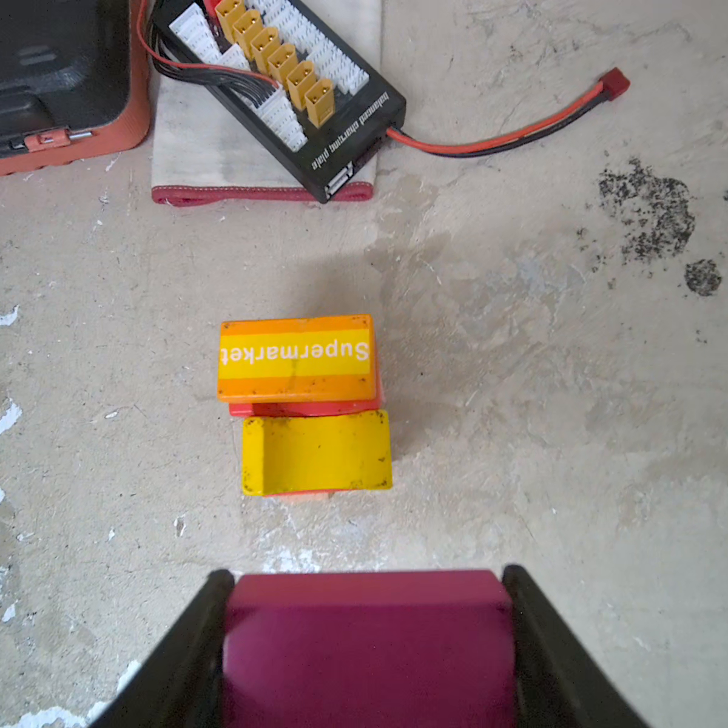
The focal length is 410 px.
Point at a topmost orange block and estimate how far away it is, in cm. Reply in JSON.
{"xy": [286, 360], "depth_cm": 15.1}
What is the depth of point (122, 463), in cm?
22.5
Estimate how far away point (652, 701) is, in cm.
18.5
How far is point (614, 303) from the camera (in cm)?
21.7
